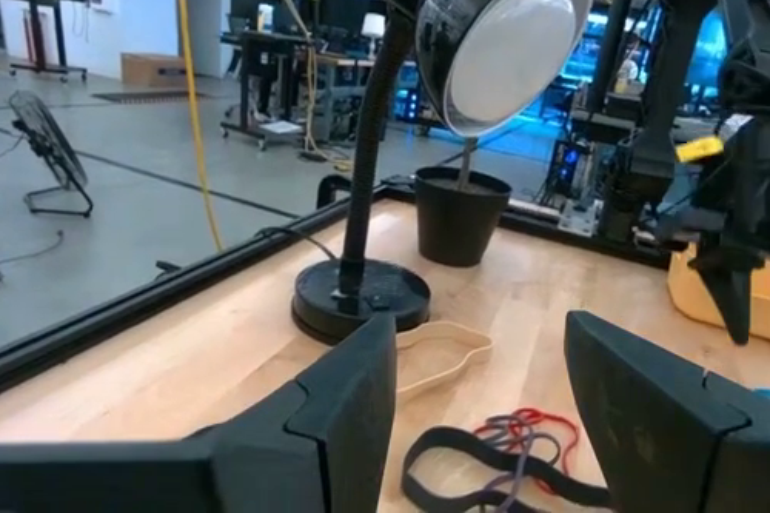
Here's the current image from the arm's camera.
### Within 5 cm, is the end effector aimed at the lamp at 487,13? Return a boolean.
false

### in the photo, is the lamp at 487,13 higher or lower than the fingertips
In the photo, the lamp at 487,13 appears higher than the fingertips.

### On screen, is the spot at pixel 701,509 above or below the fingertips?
In the photo, the spot at pixel 701,509 is below the fingertips.

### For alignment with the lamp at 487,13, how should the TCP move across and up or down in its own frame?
Move the gripper 1 in right and 3 in up.

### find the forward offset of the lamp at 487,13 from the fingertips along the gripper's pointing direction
Around 8 in forward.

